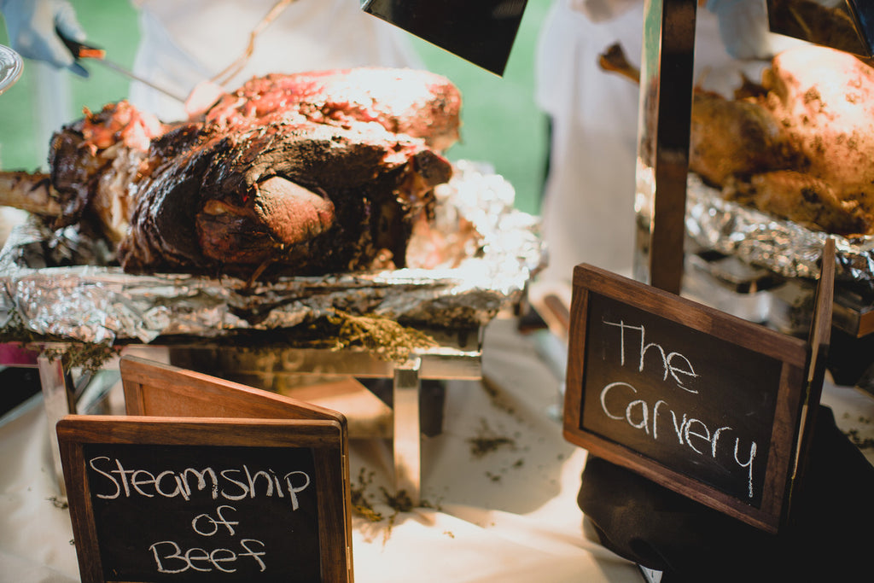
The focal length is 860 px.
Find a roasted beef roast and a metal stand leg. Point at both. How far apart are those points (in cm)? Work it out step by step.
Roasted beef roast: at (263, 173), depth ≈ 89.8 cm
Metal stand leg: at (56, 404), depth ≈ 98.3 cm
Gap across the image ≈ 35.7 cm
Depth gap = 98.3 - 89.8 = 8.5 cm
Distance = √(gap across the image² + depth gap²) = √(35.7² + 8.5²) = 36.7 cm
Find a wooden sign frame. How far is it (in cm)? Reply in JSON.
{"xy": [726, 338], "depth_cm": 78.5}
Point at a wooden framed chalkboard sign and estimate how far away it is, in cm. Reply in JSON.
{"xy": [684, 396], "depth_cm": 83.1}
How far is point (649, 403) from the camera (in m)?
0.866
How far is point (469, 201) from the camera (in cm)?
120.6
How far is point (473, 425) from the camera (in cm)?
115.7
